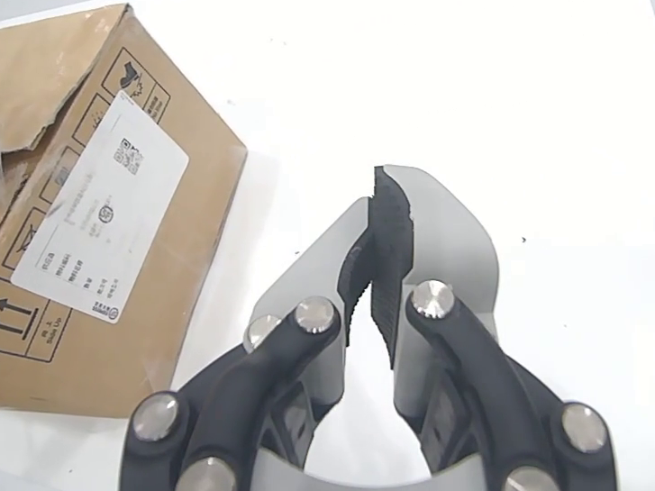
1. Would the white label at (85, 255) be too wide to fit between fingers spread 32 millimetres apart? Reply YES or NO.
YES
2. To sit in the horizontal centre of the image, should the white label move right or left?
right
